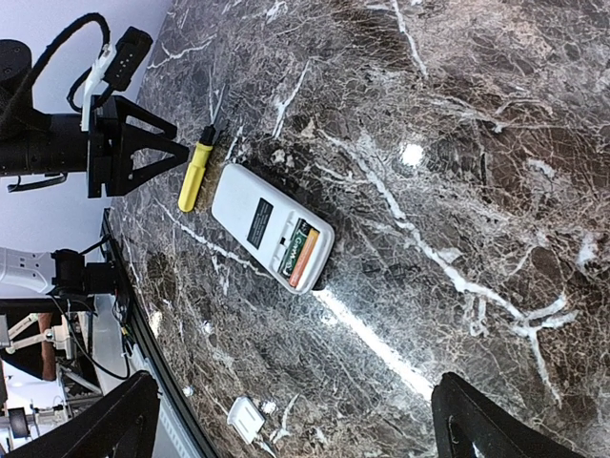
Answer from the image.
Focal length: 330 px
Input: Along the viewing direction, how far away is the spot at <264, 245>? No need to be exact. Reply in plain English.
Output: The z-distance from the camera to the spot at <264, 245> is 24cm.
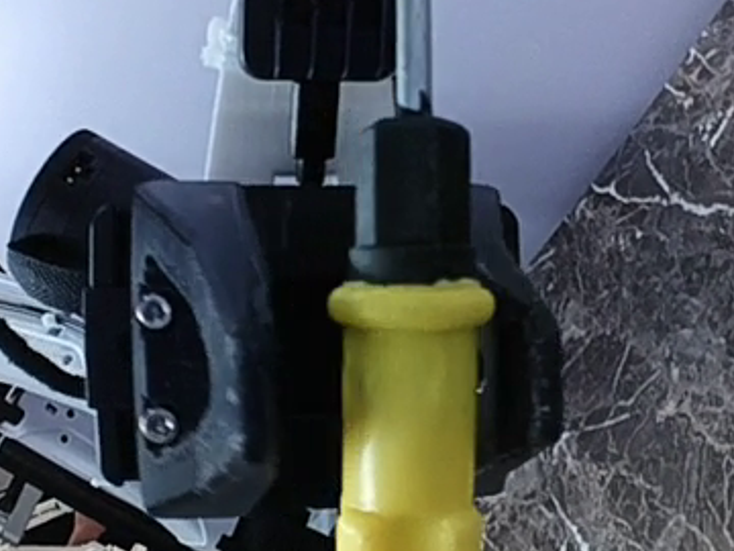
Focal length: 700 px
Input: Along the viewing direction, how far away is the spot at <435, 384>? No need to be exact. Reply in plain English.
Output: The z-distance from the camera to the spot at <435, 384> is 7cm.
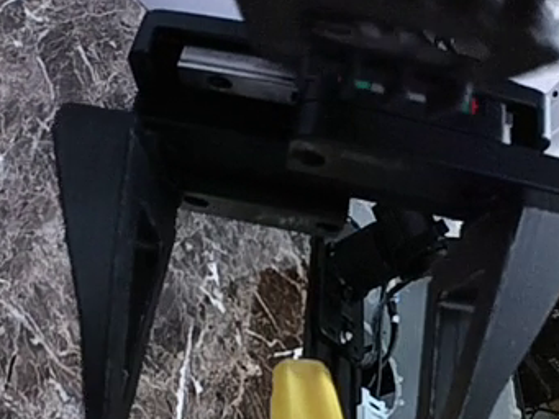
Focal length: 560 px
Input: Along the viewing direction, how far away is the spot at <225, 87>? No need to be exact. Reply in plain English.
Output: The z-distance from the camera to the spot at <225, 87> is 13cm.
